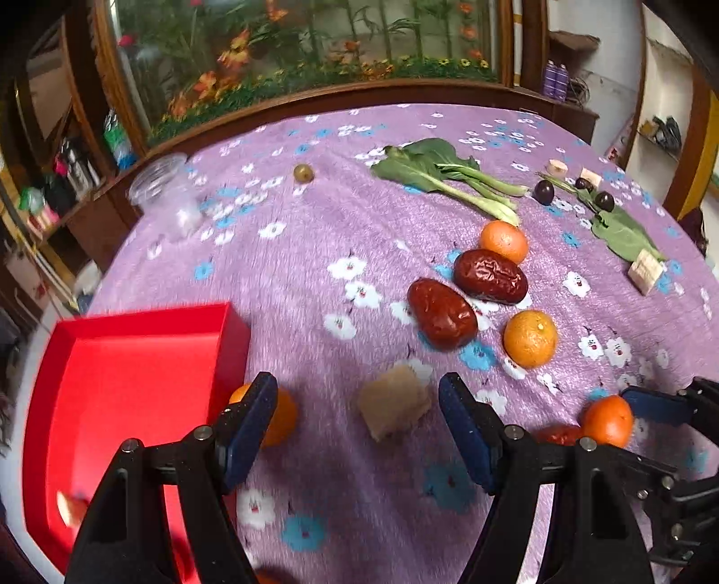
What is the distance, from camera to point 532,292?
17.0cm

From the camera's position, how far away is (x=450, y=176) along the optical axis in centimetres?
26.3

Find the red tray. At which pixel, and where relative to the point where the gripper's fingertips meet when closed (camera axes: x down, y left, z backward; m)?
(135,355), offset (0.007, 0.178, -0.034)

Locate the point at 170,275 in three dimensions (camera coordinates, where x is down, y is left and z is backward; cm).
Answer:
(-2.7, 18.7, -22.9)

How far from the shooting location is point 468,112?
0.45 metres

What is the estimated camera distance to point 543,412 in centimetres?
11.9

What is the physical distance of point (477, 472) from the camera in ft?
0.23

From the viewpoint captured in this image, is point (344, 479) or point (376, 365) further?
point (376, 365)

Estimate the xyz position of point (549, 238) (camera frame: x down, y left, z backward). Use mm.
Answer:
(-58, -171, -199)

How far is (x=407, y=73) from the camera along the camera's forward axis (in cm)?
90.3

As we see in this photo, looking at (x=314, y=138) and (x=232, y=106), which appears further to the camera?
(x=232, y=106)

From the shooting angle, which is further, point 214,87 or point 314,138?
point 214,87

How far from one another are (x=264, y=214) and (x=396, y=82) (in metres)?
1.09

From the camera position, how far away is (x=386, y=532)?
96 mm

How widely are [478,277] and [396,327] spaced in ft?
0.20

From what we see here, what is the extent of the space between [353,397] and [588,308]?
182 mm

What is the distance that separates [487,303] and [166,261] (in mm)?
307

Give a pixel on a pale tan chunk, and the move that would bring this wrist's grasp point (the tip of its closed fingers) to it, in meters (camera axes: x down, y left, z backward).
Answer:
[394, 408], offset (0.012, -0.016, 0.015)

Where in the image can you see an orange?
[281, 416]

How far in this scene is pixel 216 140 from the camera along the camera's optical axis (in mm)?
941
